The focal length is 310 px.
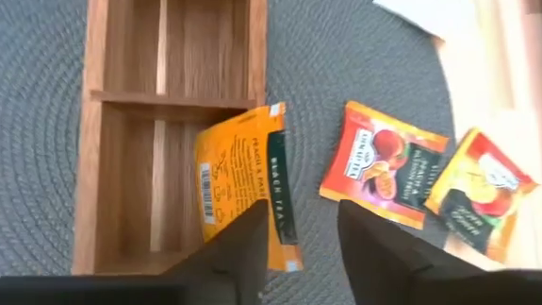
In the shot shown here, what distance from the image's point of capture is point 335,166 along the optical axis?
0.640 feet

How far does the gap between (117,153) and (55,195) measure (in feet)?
0.17

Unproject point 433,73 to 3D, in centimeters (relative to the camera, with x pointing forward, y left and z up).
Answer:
(22.0, -11.8, 5.8)

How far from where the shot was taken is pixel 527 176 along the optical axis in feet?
0.74

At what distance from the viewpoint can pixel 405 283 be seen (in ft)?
0.20

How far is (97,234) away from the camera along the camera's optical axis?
0.420 ft

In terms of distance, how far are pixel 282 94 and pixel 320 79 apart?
29 millimetres

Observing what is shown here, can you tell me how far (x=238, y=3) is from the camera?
18.1cm

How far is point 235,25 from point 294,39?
0.132 ft

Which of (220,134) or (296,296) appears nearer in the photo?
(220,134)

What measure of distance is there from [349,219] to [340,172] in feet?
0.35

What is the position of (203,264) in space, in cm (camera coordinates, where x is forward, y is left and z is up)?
(6.0, 1.3, -2.2)

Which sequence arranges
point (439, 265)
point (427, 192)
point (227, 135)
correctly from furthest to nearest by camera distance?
point (427, 192)
point (227, 135)
point (439, 265)

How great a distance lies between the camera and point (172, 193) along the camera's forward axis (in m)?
0.18

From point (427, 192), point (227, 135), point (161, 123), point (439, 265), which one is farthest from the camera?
point (427, 192)

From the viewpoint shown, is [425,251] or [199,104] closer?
[425,251]

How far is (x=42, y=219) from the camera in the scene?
0.17 metres

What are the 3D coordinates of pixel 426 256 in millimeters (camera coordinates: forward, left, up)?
(65, -34, -23)

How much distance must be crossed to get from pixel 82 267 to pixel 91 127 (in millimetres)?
58

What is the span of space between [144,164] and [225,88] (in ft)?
0.21

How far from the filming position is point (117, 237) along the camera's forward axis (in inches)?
6.04

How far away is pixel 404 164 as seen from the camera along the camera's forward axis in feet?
0.67

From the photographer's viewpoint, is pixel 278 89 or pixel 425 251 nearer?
pixel 425 251
